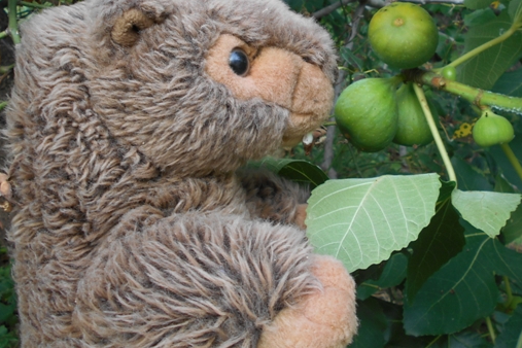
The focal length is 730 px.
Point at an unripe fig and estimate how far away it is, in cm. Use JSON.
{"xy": [368, 113], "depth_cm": 40.9}
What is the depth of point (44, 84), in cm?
35.1
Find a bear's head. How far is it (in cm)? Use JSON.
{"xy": [192, 67], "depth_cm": 34.2}
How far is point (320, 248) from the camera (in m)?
0.339
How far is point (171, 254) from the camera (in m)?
0.321
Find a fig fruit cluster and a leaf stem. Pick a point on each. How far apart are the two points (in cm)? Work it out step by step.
Fig fruit cluster: at (390, 96), depth ≈ 42.0 cm
Leaf stem: at (435, 132), depth ≈ 42.0 cm
Difference in the image plane ≈ 3.3 cm
Depth difference = 42.0 − 42.0 = 0.0 cm
Total distance = √(difference in the image plane² + depth difference²) = √(3.3² + 0.0²) = 3.3 cm
